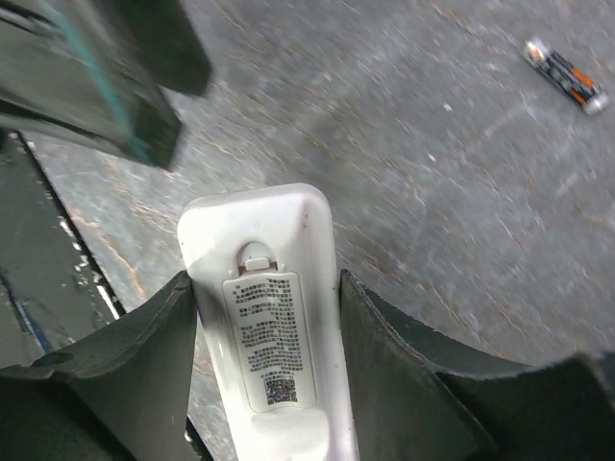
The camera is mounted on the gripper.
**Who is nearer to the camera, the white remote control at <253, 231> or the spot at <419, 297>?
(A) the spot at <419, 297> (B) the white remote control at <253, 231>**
(B)

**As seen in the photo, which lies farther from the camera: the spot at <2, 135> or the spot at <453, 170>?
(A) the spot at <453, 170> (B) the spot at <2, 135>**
(B)

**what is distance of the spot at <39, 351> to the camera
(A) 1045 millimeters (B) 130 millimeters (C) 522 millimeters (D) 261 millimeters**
(D)

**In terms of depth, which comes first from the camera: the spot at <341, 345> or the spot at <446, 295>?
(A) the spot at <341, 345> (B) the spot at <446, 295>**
(A)

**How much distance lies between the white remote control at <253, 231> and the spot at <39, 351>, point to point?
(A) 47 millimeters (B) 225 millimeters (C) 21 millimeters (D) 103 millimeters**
(B)

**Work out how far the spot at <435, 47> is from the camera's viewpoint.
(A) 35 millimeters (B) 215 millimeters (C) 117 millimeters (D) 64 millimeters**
(B)

